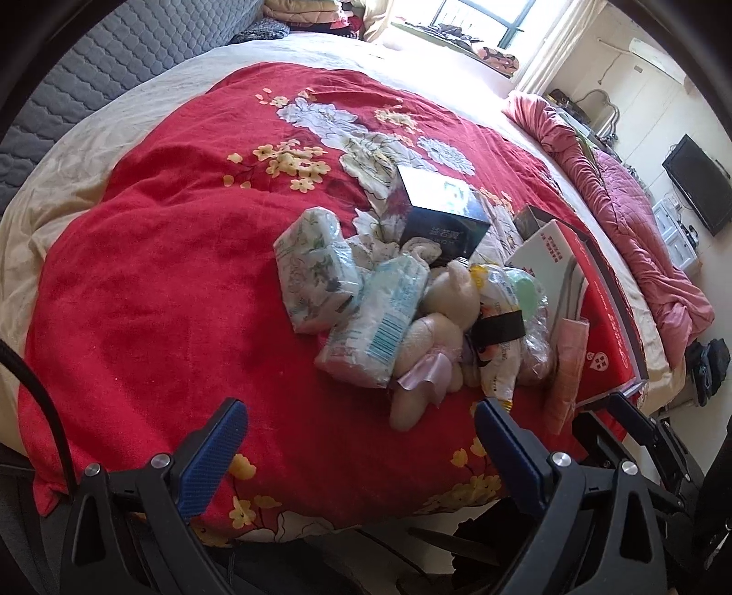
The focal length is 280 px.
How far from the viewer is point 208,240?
7.41 inches

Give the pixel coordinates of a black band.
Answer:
(499, 329)

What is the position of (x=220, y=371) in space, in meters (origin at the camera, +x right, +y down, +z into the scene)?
(-0.088, 0.032, 0.156)

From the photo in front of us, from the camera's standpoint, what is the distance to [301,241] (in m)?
0.184

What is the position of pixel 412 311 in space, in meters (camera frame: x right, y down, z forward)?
(0.027, -0.005, 0.155)

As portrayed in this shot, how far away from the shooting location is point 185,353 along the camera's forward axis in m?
0.151

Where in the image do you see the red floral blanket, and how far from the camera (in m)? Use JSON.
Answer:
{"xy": [151, 283], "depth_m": 0.155}

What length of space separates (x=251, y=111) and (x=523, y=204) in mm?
472

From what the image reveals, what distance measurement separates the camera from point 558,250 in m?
0.221

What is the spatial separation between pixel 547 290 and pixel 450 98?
0.830 m

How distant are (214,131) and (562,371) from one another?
44.6cm

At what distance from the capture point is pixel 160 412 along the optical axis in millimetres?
130

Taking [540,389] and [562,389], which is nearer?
[562,389]

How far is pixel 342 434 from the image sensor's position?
16.6 centimetres

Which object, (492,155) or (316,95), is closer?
(316,95)

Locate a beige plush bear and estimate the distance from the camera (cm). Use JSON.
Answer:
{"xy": [435, 334], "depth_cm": 15.6}

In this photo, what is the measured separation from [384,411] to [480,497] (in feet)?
0.440

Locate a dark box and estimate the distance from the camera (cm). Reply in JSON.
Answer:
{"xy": [439, 215], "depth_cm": 20.5}

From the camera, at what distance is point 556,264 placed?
8.81 inches

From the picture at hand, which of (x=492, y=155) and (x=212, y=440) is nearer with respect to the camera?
(x=212, y=440)

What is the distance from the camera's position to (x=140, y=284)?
15.1 centimetres
